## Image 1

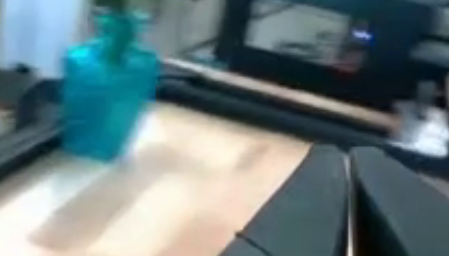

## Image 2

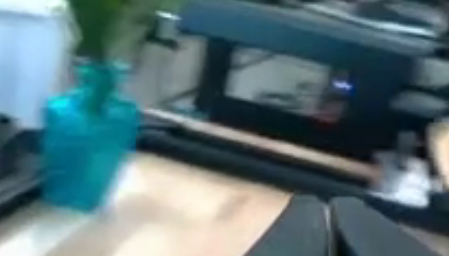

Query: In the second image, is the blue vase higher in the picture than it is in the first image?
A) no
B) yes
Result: A)
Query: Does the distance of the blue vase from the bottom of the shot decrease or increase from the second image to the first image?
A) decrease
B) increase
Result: B)
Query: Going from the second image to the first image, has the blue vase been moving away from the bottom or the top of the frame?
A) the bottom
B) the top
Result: A)
